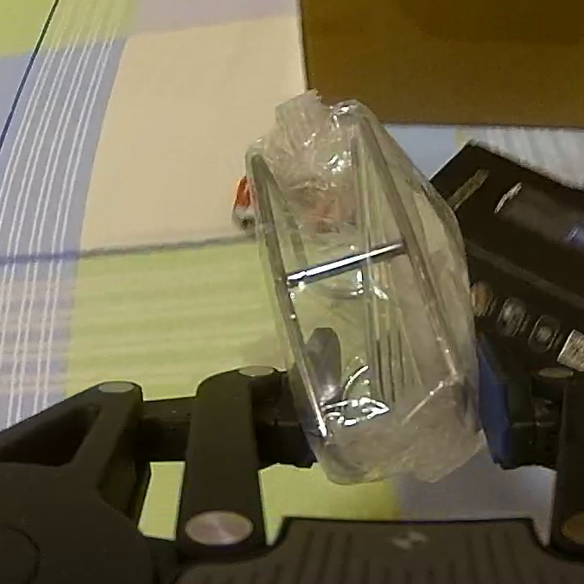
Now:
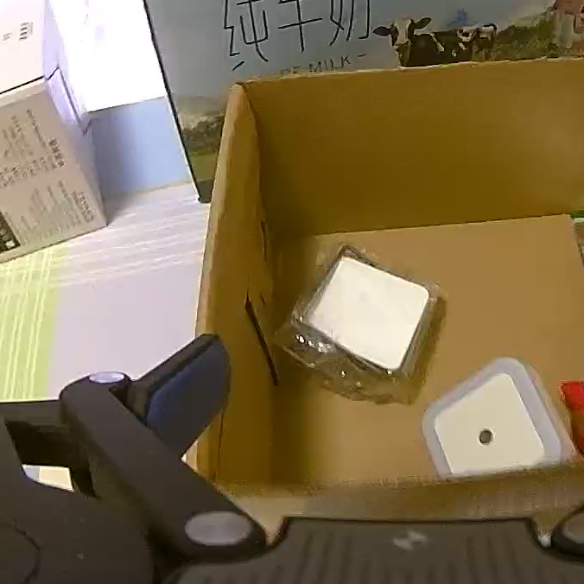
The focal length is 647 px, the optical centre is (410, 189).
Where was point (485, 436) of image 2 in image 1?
hidden
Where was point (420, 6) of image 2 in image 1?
out of view
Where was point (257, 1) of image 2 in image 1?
out of view
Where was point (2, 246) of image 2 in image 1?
out of view
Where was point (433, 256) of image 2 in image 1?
out of view
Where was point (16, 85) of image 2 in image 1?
out of view
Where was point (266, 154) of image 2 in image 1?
out of view
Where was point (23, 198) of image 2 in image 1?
out of view
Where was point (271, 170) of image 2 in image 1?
out of view
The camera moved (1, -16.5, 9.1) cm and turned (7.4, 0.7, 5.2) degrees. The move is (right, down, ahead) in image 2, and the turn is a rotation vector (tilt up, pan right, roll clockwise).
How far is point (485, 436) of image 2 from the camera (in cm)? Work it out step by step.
In image 1: hidden, so can't triangulate
Depth by eye: about 28.4 cm
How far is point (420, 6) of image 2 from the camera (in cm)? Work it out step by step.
In image 1: out of view, so can't triangulate
Depth by eye: about 39.2 cm
